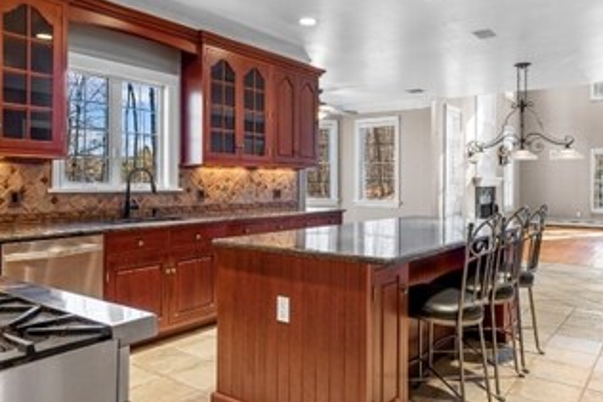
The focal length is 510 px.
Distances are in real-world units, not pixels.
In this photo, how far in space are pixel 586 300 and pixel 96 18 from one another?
513 centimetres

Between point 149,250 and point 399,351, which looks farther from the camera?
point 149,250

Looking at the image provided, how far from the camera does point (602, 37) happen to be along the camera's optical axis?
16.4 feet

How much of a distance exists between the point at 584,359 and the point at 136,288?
10.3 ft

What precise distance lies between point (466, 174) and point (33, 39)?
28.0 ft

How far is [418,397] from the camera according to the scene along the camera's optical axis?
2936 millimetres

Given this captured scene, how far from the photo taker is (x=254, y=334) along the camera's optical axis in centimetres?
258

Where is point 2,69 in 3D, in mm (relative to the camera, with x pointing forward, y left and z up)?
(3228, 1860, 826)

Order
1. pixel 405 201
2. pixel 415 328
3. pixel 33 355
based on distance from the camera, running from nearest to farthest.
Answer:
pixel 33 355
pixel 415 328
pixel 405 201

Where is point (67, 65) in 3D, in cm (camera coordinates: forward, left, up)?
(356, 161, 94)

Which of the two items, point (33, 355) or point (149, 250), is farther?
point (149, 250)

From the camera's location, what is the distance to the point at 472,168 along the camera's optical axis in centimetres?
1056

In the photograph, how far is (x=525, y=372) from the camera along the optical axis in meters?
3.27

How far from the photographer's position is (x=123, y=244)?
3579 mm

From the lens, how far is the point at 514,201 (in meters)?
13.5

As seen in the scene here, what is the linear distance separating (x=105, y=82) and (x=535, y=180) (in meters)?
12.6

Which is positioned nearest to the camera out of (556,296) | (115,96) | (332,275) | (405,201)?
(332,275)

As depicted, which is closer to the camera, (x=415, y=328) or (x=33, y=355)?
(x=33, y=355)

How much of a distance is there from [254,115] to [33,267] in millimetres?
2555

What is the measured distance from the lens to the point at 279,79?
5263 millimetres

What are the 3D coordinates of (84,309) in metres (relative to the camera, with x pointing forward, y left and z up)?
(1.20, 0.50, -0.25)

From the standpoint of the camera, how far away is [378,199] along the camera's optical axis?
9677 mm

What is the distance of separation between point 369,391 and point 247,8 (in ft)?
11.0
